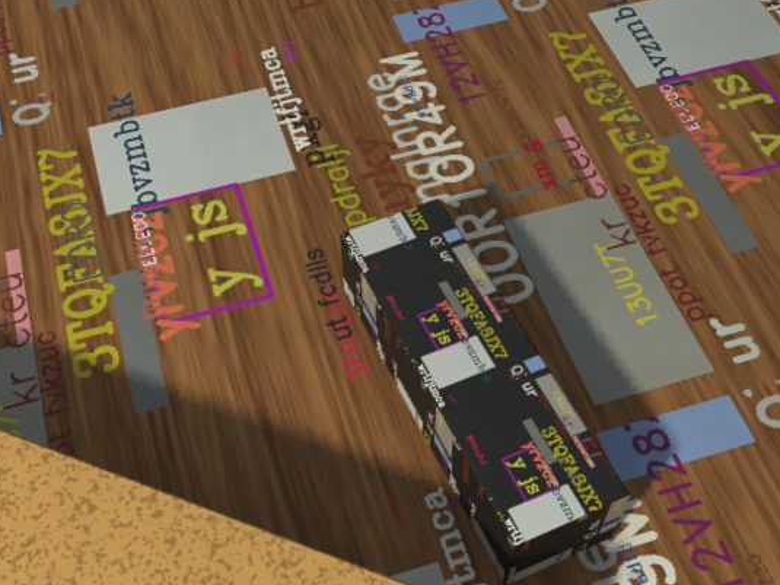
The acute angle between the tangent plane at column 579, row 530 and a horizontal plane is 90°.
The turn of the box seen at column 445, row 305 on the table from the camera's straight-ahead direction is 24°.
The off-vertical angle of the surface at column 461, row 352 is 90°.
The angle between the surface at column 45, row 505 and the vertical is 90°.
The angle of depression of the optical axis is 53°.
